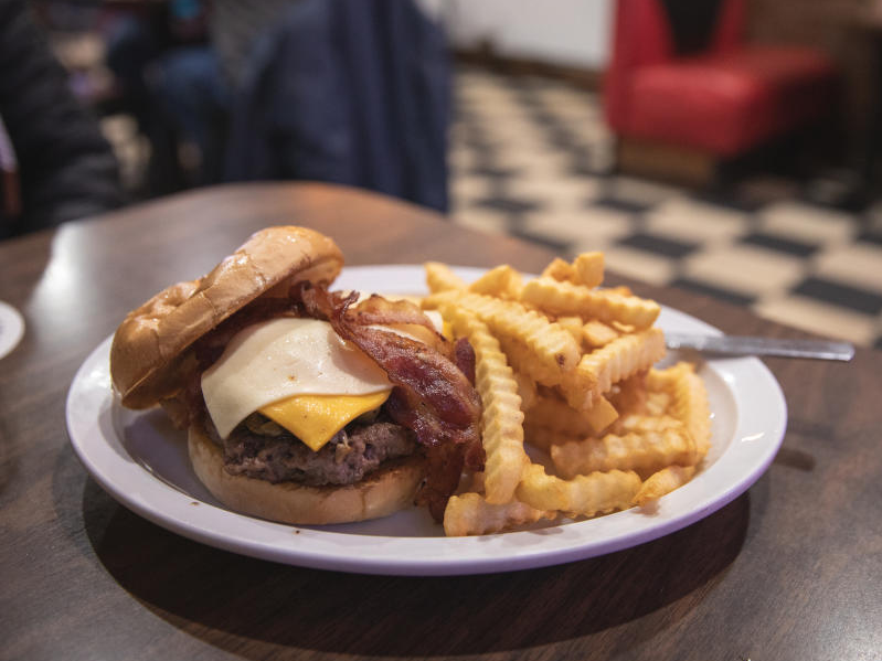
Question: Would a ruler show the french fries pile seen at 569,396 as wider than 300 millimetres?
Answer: no

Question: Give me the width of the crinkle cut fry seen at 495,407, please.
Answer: 15 millimetres

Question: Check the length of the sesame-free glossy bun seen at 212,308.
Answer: 105 millimetres

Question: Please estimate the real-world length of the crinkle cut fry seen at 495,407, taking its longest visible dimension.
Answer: 77 millimetres

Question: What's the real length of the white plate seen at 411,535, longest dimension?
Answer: 274 millimetres

